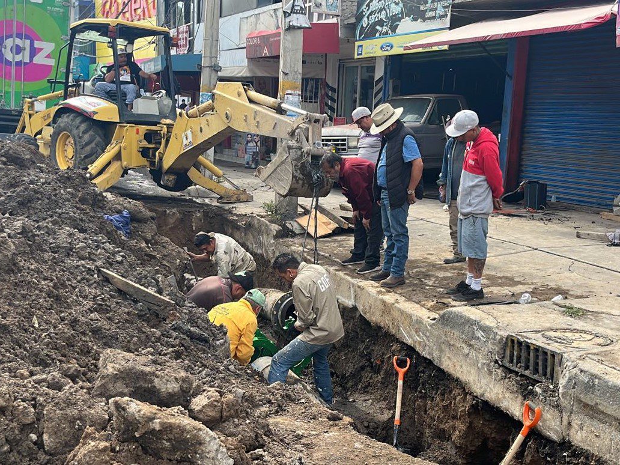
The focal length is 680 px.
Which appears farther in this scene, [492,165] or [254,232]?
[254,232]

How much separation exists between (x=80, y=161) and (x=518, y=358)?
8.46m

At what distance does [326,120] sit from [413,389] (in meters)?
3.38

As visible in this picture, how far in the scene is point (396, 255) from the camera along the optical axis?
6.91 metres

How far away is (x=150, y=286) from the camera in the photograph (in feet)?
21.8

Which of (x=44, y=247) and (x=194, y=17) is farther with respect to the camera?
(x=194, y=17)

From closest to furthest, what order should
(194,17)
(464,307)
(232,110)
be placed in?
(464,307)
(232,110)
(194,17)

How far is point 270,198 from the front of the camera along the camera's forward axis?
1292 centimetres

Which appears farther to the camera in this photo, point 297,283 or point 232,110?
point 232,110

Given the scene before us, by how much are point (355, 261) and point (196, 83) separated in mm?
18086

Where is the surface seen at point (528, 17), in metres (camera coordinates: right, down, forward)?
(3.47, -3.41, 10.84)

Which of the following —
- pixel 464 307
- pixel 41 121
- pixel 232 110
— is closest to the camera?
pixel 464 307

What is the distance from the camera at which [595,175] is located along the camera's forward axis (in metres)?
11.4

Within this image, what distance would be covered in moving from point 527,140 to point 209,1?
639cm

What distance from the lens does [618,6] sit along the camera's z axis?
8.64 metres

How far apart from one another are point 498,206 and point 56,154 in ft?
27.4

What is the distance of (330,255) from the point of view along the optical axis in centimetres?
852

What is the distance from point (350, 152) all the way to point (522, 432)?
9497mm

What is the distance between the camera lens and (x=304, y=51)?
1541 cm

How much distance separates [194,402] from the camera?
13.7 ft

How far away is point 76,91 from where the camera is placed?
41.0ft

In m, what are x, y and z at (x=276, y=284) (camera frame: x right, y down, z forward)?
(-0.47, 0.73, 9.56)

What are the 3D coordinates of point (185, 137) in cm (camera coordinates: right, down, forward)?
(-192, -146, 1054)
